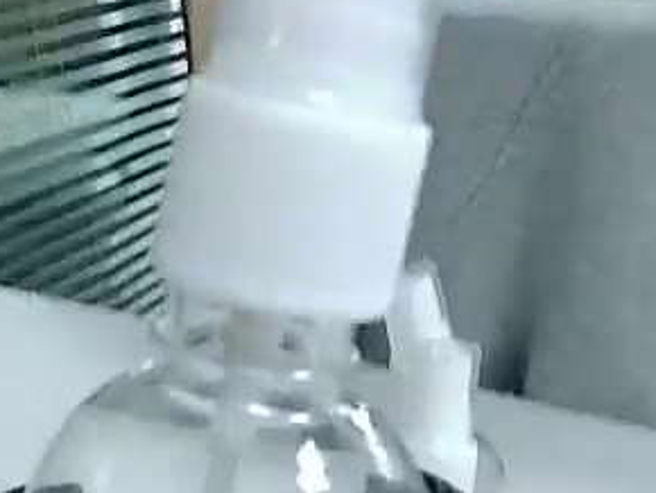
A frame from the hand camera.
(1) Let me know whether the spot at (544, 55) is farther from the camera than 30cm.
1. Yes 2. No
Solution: 1
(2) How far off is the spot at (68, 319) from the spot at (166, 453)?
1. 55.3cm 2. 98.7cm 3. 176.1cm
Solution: 1
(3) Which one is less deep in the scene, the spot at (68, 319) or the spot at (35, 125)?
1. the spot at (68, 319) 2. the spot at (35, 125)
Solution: 1
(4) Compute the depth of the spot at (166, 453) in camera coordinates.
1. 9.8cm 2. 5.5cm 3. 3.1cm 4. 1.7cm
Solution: 1
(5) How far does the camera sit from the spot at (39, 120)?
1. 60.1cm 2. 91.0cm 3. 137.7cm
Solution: 2
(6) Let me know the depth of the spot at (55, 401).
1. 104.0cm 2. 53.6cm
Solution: 2
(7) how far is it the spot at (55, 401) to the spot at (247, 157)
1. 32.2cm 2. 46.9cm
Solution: 2
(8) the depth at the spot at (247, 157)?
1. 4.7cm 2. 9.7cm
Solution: 2
